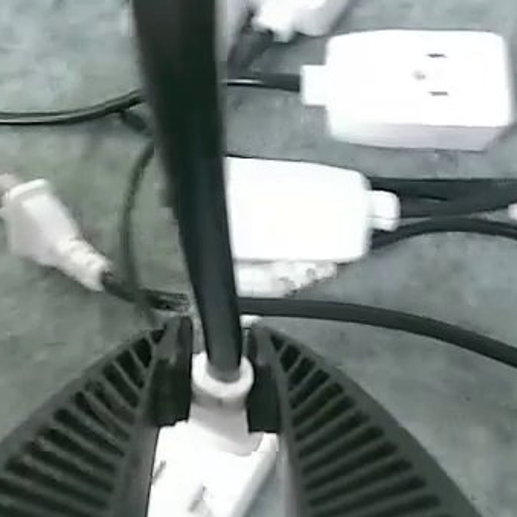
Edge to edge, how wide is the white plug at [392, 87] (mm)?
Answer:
34 mm.
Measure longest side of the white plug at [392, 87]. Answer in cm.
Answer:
5.9 cm.
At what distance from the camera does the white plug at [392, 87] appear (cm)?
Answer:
19.6 cm.
